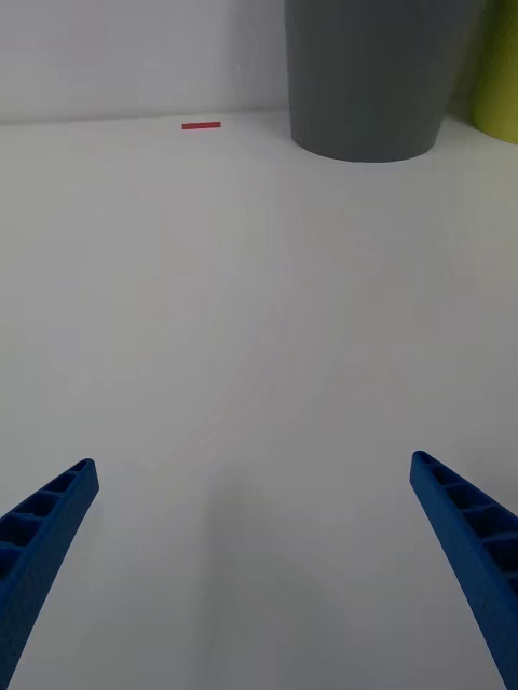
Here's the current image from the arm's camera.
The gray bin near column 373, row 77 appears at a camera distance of 35.9 centimeters.
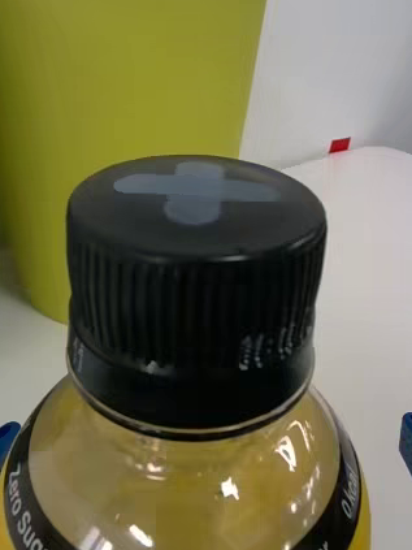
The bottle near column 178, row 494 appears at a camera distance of 9.1 centimeters.
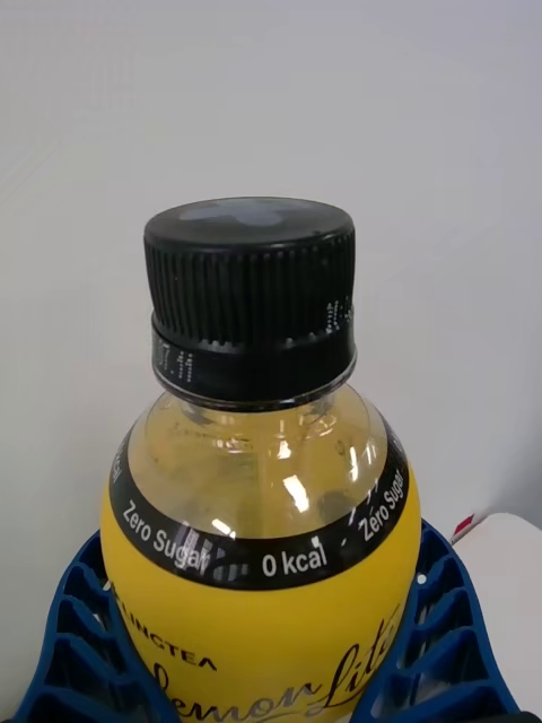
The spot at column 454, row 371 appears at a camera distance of 40.7 centimeters.
